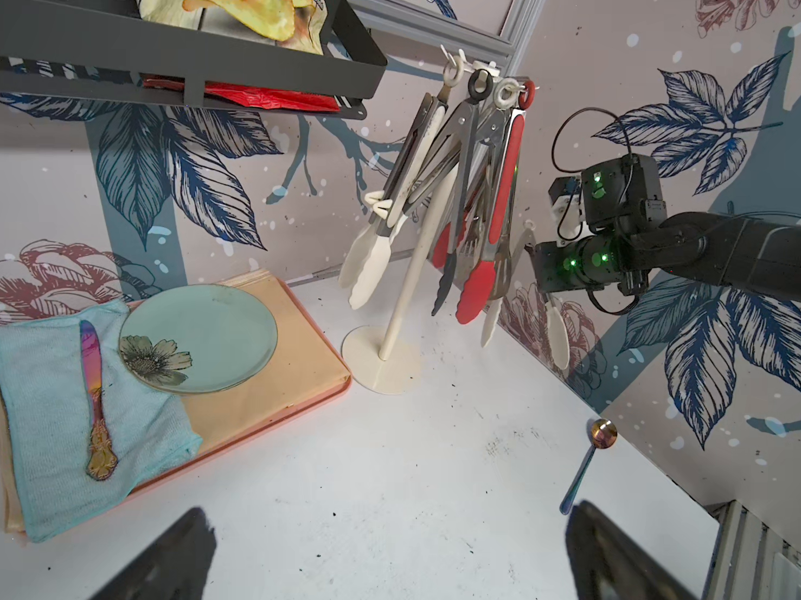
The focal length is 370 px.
From where the picture was taken, the rack @ (73,47) is about 0.235 m away.
Getting the TCP in line with the rack @ (73,47) takes 0.200 m left and 0.126 m up.
